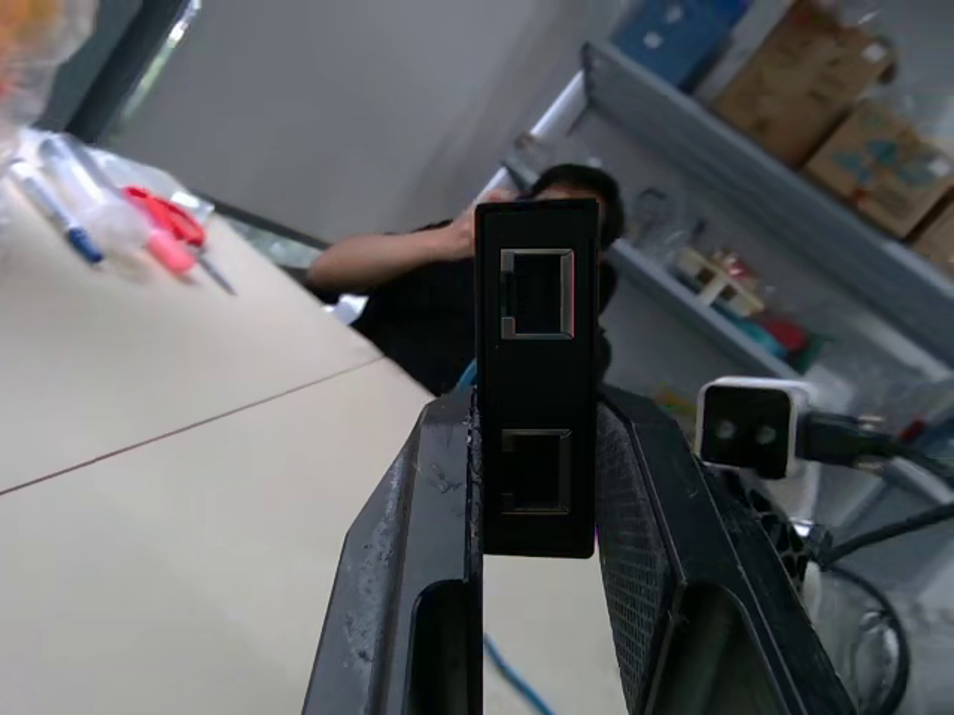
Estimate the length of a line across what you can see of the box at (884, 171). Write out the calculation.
True span ~ 24.5 cm
Edges: (837, 131), (929, 209)
Span in the image = sqrt((929 - 837)**2 + (209 - 131)**2) = 121 px
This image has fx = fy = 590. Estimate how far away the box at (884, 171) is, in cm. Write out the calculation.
Depth = focal length * true span / span in the image = 590 * 24.5 / 121 = 119.5 cm
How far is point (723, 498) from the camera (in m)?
0.068
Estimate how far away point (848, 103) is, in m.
1.227
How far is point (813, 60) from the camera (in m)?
1.241
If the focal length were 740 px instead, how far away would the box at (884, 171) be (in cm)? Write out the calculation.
Depth = focal length * true span / span in the image = 740 * 24.5 / 121 = 149.8 cm
